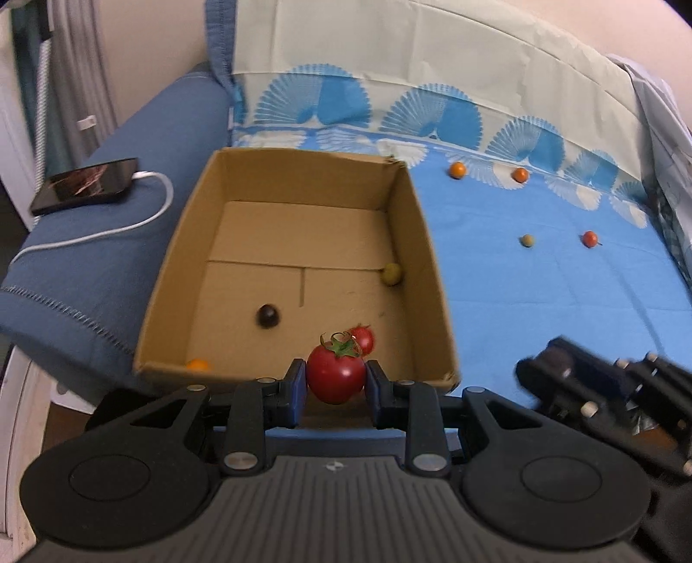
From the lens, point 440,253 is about 20.5 in away.
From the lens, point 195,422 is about 2.9 in away.
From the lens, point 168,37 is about 24.2 in away.
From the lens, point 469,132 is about 27.6 in away.
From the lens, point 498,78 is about 23.5 in away.
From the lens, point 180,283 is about 12.8 in away.
